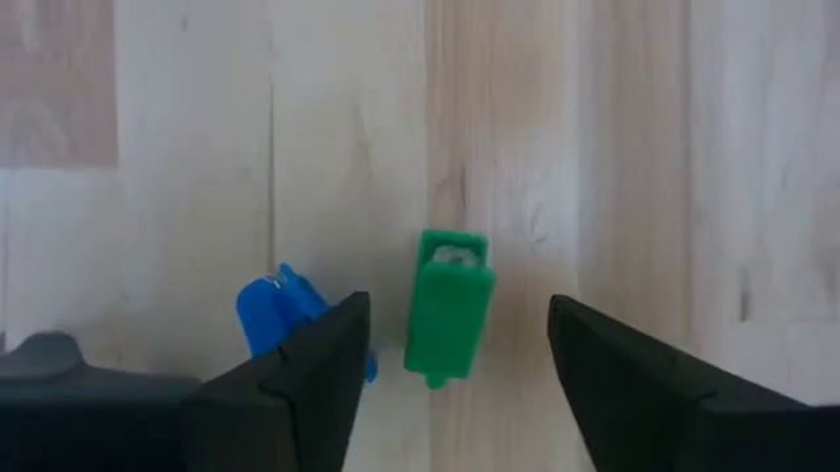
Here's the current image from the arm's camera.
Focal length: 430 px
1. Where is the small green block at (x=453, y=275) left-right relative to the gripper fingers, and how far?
Laterally, the small green block at (x=453, y=275) lies away from the gripper tips by 3 mm left.
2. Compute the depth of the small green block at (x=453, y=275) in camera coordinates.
Seen from the camera, the small green block at (x=453, y=275) lies at a depth of 96 mm.
